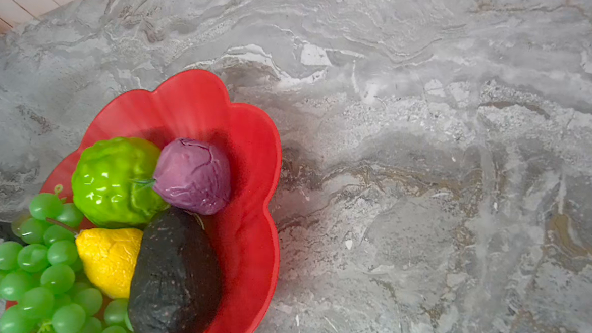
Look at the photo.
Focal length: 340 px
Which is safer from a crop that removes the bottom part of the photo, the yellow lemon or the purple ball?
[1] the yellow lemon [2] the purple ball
[2]
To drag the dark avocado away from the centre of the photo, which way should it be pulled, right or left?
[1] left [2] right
[1]
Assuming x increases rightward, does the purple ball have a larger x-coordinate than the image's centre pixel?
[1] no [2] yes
[1]
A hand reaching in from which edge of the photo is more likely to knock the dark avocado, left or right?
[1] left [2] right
[1]
